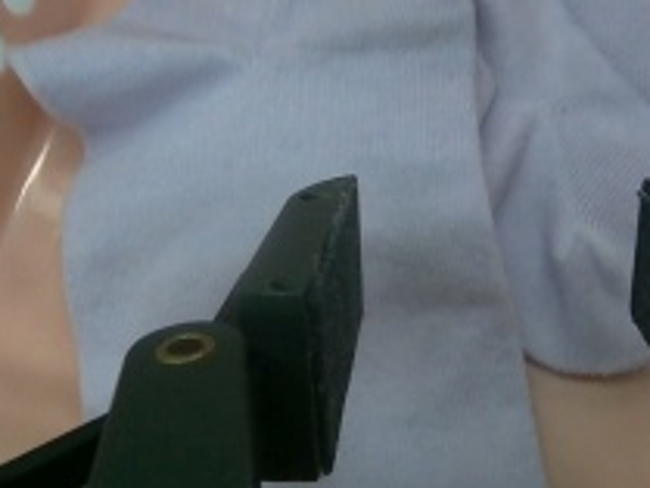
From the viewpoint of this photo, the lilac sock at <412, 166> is 12cm away.
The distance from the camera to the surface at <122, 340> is 14cm.
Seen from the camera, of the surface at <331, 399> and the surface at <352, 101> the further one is the surface at <352, 101>.
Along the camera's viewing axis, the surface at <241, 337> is 7cm out.
